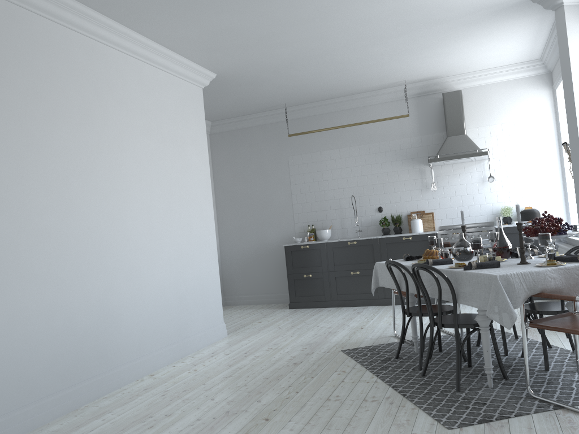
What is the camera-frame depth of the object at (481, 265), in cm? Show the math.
Edges: (464, 266), (500, 263)
Physical size across the view ≈ 25.7 cm
Apparent size = √((500 − 464)² + (266 − 263)²) = 36 px
Focal length ≈ 500 px
Depth = focal length × physical size ÷ apparent size = 500 × 25.7 ÷ 36 = 356.9 cm
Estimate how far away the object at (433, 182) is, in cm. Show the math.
Edges: (433, 168), (433, 191)
Physical size across the view ≈ 35.6 cm
Apparent size = 191 − 168 = 23 px
Depth = focal length × physical size ÷ apparent size = 500 × 35.6 ÷ 23 = 773.9 cm
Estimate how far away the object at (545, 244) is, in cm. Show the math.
Edges: (544, 232), (546, 263)
Physical size across the view ≈ 21.4 cm
Apparent size = √((546 − 544)² + (263 − 232)²) = 31 px
Depth = focal length × physical size ÷ apparent size = 500 × 21.4 ÷ 31 = 345.2 cm
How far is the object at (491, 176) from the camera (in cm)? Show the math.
Edges: (489, 160), (488, 182)
Physical size across the view ≈ 32.3 cm
Apparent size = √((489 − 488)² + (182 − 160)²) = 22 px
Depth = focal length × physical size ÷ apparent size = 500 × 32.3 ÷ 22 = 734.1 cm
